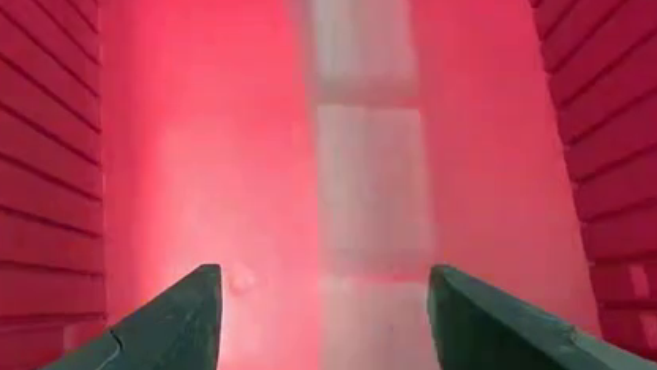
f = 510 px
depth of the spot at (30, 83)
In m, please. 0.305
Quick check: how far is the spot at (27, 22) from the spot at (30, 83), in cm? 3.9
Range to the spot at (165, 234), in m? 0.390
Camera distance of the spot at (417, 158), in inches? 16.8
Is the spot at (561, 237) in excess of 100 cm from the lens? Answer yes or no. no
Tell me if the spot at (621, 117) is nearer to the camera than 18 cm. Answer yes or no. no
